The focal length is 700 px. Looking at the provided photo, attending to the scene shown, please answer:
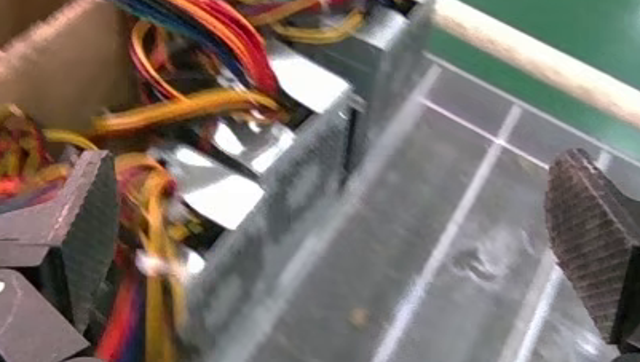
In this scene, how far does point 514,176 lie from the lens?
1.316 ft

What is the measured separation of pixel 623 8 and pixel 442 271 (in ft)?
0.837

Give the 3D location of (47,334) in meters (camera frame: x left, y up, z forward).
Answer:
(0.036, -0.020, 0.092)

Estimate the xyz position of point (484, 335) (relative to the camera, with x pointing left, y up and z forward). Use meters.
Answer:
(-0.079, -0.075, 0.348)

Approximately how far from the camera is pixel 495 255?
1.222 ft

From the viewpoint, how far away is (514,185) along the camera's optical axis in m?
0.399

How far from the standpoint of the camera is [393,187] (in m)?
0.383

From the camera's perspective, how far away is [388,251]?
36.3 cm

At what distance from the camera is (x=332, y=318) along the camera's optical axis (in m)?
0.340

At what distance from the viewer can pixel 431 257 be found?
36.6 cm

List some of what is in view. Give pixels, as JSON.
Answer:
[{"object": "power supply", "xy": [272, 209]}]

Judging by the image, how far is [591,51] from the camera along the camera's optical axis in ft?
1.512

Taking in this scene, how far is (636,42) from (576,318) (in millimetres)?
213
